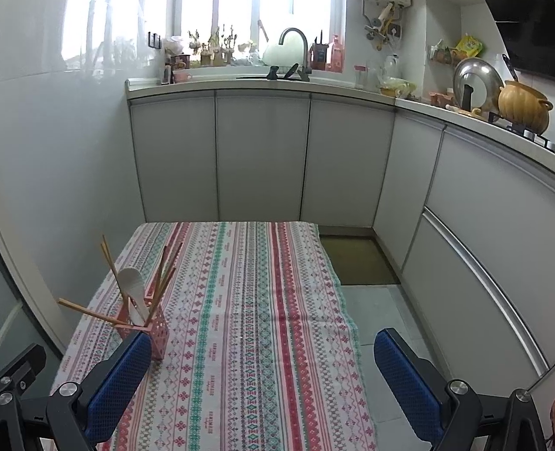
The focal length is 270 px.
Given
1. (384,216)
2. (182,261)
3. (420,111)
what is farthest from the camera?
(384,216)

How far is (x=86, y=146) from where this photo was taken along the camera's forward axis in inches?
29.15

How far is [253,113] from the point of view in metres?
1.10

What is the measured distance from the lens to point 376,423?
592mm

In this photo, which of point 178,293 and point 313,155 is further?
point 313,155

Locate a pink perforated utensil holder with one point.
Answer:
(152, 337)

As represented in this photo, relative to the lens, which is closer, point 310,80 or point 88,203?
point 88,203

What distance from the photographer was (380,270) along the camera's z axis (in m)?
1.24

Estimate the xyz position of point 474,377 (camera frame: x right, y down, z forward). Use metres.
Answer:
(0.582, 0.413, 0.523)

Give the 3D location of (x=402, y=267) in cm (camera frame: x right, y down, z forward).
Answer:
(55.3, 17.3, 107.7)

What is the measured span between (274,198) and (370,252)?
57.7 centimetres

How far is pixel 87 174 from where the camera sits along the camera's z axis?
0.76 m

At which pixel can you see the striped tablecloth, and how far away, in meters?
(262, 341), 0.492 meters

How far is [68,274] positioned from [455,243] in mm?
1249

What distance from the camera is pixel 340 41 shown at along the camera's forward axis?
1.42m

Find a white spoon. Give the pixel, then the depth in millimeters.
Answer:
(131,286), 411 millimeters

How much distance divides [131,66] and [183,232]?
2.897 ft

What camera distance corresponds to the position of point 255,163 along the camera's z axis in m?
1.21

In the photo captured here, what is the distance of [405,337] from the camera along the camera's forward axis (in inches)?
34.89

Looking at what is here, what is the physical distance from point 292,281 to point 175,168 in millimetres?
853
